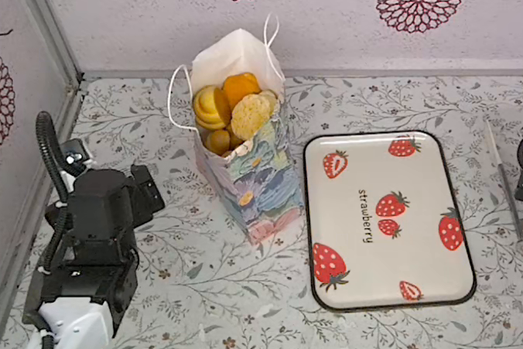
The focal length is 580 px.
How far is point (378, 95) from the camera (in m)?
1.210
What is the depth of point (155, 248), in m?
0.985
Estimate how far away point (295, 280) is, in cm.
94.5
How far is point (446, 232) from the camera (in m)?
0.999
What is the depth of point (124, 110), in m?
1.177
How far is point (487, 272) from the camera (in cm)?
95.4
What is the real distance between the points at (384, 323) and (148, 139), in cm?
57.3
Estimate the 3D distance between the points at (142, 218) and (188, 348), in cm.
23.7
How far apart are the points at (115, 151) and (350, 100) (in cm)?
47.9
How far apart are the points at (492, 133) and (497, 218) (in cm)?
19.6
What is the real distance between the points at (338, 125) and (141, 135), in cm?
39.3
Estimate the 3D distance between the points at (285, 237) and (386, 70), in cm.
48.0
